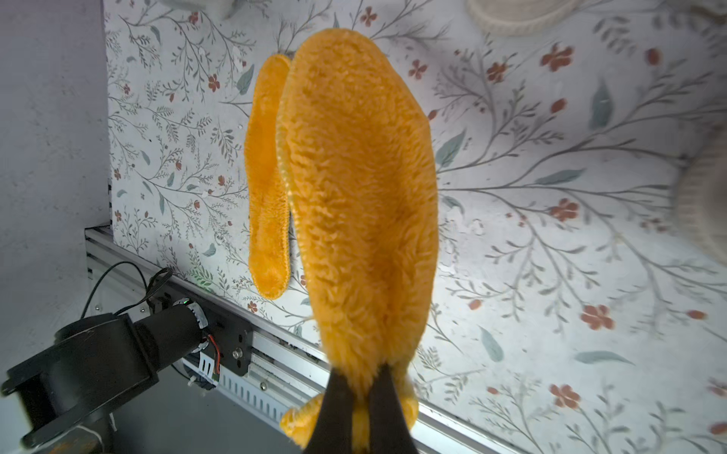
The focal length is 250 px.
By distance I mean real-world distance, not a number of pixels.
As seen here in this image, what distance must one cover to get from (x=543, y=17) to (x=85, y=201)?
0.691m

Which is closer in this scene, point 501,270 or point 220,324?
point 501,270

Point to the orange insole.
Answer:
[358,220]

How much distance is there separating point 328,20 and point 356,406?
0.896ft

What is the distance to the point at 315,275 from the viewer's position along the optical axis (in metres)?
0.082

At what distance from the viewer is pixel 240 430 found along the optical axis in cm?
35.6

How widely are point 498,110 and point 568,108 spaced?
0.042m

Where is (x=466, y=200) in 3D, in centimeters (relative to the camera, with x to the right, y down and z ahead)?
(8.5, -1.6, 20.3)

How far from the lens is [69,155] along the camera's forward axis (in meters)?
0.425

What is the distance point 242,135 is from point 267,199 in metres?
0.084

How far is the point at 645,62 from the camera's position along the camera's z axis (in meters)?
0.153

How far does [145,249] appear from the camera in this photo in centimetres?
39.8

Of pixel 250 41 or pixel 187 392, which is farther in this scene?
pixel 187 392

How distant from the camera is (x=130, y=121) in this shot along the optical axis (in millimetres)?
373

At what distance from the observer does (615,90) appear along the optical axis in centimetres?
16.0

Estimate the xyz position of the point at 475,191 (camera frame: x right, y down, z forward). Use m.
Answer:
(0.091, -0.023, 0.200)

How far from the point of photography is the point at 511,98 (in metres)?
0.183

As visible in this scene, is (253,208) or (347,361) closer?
(347,361)
